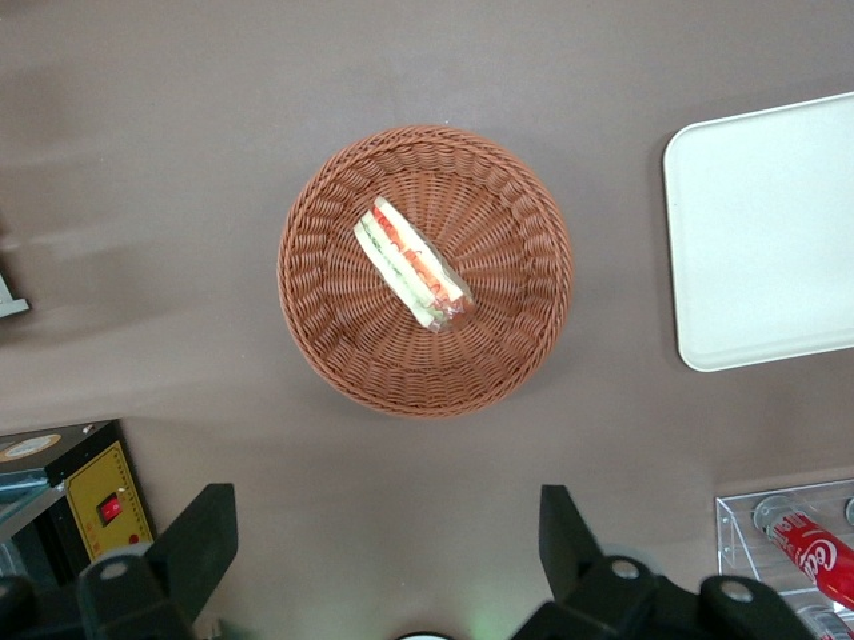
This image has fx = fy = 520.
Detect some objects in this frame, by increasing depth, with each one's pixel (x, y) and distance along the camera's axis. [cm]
- wrapped sandwich: [435, 295], 44.7 cm
- red cola bottle: [827, 562], 51.4 cm
- black yellow electric appliance: [70, 496], 52.0 cm
- brown wicker basket: [490, 216], 53.7 cm
- white tray: [761, 204], 53.8 cm

